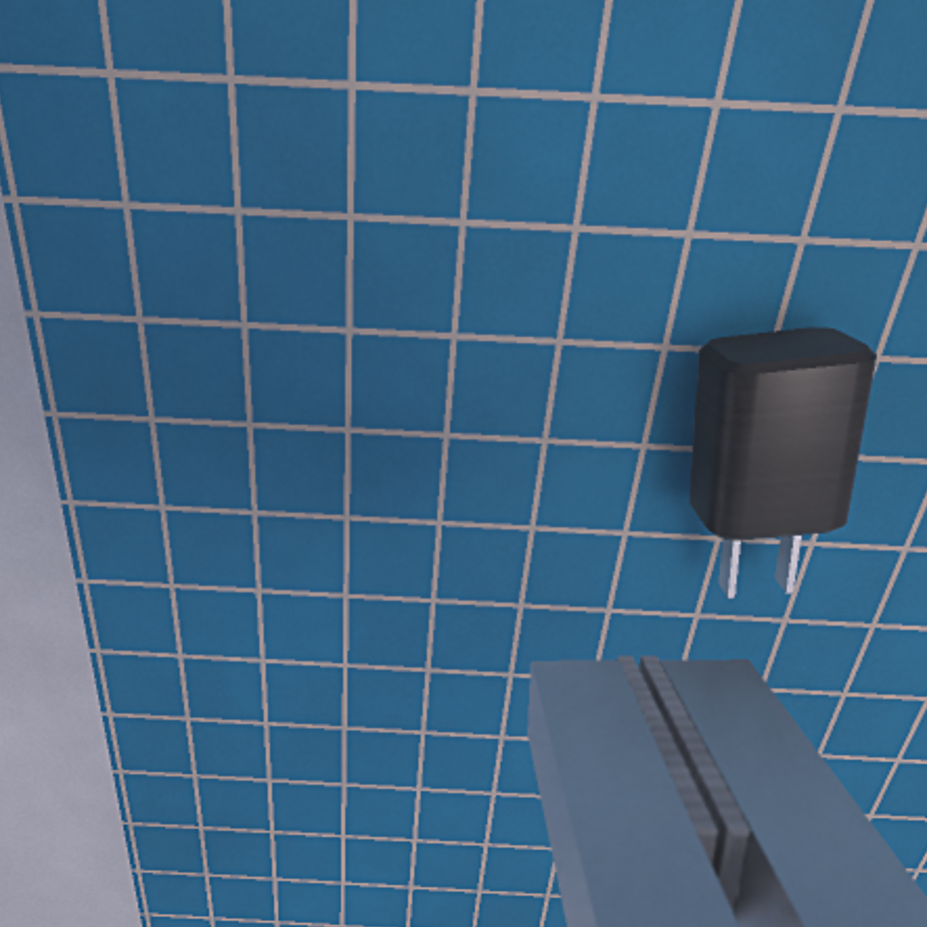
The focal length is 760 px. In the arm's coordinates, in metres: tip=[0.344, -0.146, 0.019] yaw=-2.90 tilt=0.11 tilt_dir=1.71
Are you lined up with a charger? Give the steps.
Charger: pixel (777, 438)
Where the gripper would land: (565, 502)
Error right in the image ~ 0.035 m
Error up in the image ~ 0.023 m
Image right, in the arm's axes = (cos(yaw), sin(yaw)) = (cos(-2.90), sin(-2.90)) = (-0.971, -0.239)
Image up, in the arm's axes = (-sin(yaw), cos(yaw)) = (0.239, -0.971)
Move = error right * image right + error up * image up = 0.035 * (-0.971, -0.239) + 0.023 * (0.239, -0.971) = (-0.028, -0.031) m
New position = tip + move = (0.344, -0.146) + (-0.028, -0.031) = (0.316, -0.177) m
Length of the move = sqrt((-0.028)**2 + (-0.031)**2) = 0.042 m
Lined up (within 0.02 m)? 0.042 >= 0.02, so no
